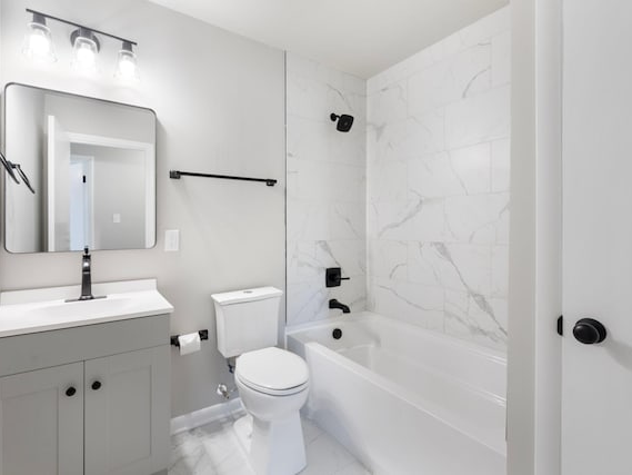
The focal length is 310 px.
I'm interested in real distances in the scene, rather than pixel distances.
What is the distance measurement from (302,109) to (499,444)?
2316 mm

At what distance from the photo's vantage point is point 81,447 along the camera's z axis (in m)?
1.29

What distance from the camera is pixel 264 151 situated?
7.42 ft

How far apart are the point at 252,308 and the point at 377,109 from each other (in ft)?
6.39

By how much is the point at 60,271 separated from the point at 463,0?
2.66 meters

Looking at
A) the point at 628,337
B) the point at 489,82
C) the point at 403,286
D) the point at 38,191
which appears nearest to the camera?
the point at 628,337

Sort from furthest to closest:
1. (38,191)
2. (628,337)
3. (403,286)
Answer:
(403,286)
(38,191)
(628,337)

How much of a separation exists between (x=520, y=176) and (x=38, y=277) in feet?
6.83

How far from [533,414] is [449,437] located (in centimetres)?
63

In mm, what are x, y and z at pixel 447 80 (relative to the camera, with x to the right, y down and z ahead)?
(906, -1083, 2159)

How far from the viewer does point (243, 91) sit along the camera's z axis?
7.10 ft

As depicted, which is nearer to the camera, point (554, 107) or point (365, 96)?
point (554, 107)

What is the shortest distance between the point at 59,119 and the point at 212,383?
5.69 feet

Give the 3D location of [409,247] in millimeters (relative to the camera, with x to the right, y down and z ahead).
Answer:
(727, 77, 2438)

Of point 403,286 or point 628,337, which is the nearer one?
point 628,337

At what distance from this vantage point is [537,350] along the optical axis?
0.79 m

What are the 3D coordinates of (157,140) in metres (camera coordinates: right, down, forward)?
(-0.94, -0.57, 1.86)

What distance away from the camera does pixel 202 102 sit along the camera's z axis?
2.01 metres

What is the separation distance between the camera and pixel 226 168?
2099 millimetres

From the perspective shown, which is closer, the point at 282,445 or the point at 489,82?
the point at 282,445

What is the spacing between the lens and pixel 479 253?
6.57ft

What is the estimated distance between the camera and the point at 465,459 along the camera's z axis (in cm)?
125

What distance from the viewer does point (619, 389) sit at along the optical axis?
68cm
